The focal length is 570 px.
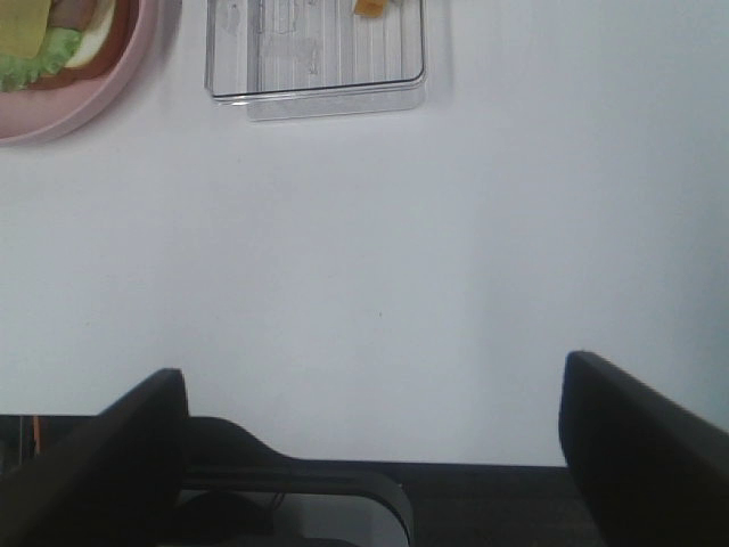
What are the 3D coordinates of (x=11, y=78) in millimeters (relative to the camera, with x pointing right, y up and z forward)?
(-241, 120, 393)

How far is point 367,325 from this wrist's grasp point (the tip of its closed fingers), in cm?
23.9

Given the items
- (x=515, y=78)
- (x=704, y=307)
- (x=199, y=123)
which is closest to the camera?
(x=704, y=307)

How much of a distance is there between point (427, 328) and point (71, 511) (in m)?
0.289

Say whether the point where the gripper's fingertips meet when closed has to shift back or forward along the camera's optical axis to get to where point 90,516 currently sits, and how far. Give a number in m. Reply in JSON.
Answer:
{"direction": "back", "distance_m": 0.040}

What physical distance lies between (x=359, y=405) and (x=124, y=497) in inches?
10.65

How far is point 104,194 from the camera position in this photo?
1.308 ft

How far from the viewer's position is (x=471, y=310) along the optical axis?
0.350 meters

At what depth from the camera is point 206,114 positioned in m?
0.396

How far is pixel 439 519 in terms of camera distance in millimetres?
338

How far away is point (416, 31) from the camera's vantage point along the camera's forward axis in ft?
1.241

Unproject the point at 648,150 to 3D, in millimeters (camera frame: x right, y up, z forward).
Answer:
(172, 62, 348)

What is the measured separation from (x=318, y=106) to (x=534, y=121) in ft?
0.450

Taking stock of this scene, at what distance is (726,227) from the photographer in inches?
13.19

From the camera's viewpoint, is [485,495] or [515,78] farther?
[515,78]

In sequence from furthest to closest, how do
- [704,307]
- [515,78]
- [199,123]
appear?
[199,123], [515,78], [704,307]

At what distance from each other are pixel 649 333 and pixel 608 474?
0.263 metres

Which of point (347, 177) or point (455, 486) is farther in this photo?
point (347, 177)

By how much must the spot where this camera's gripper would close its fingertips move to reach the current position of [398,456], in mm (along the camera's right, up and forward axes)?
(20, -92, 226)

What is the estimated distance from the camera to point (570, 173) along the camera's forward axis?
353mm

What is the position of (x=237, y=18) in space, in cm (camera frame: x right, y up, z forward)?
(-8.6, 15.9, 38.9)

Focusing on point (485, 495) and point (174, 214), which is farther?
point (174, 214)

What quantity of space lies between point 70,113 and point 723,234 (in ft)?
1.350

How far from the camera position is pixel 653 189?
0.344m

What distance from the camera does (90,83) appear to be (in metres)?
0.404

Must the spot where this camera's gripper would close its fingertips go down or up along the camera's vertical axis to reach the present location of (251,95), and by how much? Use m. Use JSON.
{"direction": "up", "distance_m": 0.124}

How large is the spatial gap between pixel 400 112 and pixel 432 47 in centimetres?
4.8
